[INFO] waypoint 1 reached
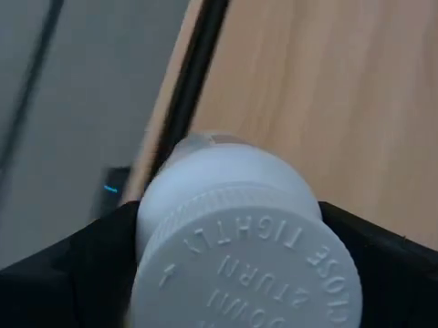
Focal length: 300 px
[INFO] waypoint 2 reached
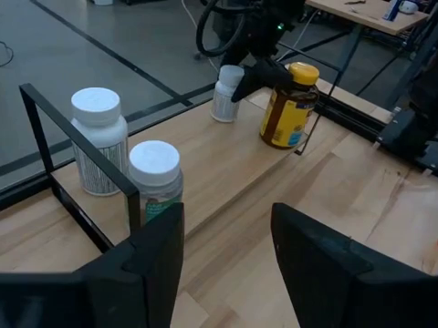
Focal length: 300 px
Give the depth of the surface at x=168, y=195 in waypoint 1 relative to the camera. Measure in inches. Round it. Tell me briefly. Somewhere near 3 inches.
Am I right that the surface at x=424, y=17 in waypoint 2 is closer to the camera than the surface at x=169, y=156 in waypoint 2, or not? Nope.
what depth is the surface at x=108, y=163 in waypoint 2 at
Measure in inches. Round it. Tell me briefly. Estimated at 10 inches.
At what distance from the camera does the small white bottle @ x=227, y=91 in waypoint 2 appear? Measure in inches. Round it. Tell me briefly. Somewhere near 20 inches.
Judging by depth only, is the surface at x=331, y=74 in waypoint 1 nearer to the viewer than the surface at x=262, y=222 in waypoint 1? Nope.
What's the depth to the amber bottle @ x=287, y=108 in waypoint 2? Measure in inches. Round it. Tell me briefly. Maybe 18 inches.
